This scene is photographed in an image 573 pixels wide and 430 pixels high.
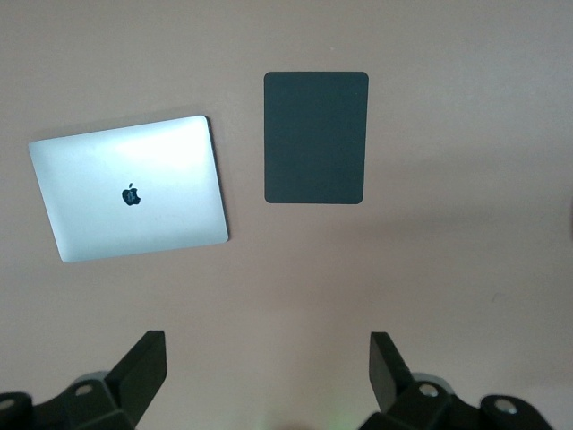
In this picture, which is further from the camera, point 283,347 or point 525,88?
point 283,347

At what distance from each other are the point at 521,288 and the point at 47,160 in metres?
0.845

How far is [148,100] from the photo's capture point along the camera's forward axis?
557 millimetres

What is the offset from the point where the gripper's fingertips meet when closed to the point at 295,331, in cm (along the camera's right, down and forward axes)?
(2.1, 14.4, 47.3)

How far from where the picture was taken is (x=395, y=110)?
55.1cm

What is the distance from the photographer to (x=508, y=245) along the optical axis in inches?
23.40

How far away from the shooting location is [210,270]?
2.022 ft

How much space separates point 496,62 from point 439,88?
94 millimetres

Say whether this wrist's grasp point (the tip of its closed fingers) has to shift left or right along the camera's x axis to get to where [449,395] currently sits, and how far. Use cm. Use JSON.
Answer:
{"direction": "right", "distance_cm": 5.9}

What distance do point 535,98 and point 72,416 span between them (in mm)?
680

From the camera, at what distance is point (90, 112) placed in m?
0.563

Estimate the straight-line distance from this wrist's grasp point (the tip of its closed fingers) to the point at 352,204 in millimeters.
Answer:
445

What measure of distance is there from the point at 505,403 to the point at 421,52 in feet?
1.817

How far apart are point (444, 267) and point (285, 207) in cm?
29.8

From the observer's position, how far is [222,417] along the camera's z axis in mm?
681

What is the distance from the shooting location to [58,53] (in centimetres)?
54.5

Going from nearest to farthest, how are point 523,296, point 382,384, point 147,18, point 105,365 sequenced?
point 382,384, point 147,18, point 523,296, point 105,365

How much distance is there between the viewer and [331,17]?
525 mm

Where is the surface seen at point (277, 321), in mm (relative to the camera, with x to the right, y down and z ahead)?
(-22, 187, 634)

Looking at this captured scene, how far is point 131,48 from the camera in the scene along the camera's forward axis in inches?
21.30

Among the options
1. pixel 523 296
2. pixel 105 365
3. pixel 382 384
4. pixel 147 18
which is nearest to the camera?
pixel 382 384

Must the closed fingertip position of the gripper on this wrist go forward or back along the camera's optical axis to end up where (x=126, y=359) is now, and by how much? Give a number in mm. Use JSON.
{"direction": "back", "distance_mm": 40}

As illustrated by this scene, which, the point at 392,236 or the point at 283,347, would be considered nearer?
the point at 392,236

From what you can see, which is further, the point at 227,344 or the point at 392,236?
the point at 227,344

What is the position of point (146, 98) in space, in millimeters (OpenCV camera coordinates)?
(-230, -195, 556)

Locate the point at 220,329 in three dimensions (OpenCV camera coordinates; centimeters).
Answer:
(-12.7, 20.4, 64.0)
